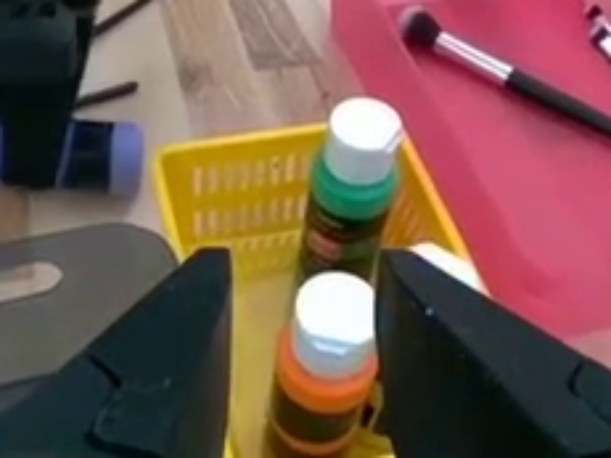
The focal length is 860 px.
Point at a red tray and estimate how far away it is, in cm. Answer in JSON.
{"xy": [609, 239], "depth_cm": 41.9}
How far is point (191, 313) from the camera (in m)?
0.084
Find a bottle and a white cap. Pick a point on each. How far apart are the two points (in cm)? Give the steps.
Bottle: pixel (350, 194), depth ≈ 33.1 cm
White cap: pixel (334, 332), depth ≈ 26.1 cm
Gap across the image ≈ 4.0 cm
Depth gap = 33.1 - 26.1 = 7.0 cm
Straight-line distance = sqrt(gap across the image^2 + depth gap^2) = sqrt(4.0^2 + 7.0^2) = 8.1 cm
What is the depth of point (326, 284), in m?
0.272
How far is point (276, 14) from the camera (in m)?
0.529
